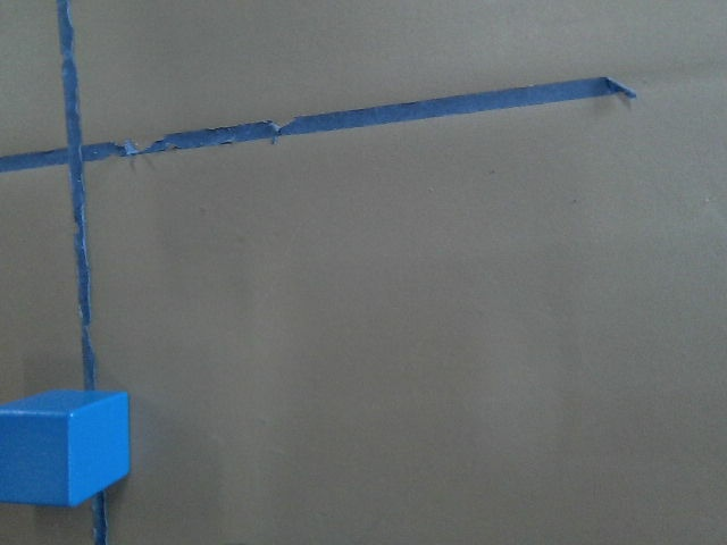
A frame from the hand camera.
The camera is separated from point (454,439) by 0.285 m.
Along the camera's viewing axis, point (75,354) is 0.320 m out.
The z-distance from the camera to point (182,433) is 0.309 m.
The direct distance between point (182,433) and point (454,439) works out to 0.158 m.
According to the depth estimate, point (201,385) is 0.307 m from the camera.
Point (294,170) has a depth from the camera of 0.299 m.
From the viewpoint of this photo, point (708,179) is 0.266 m away.
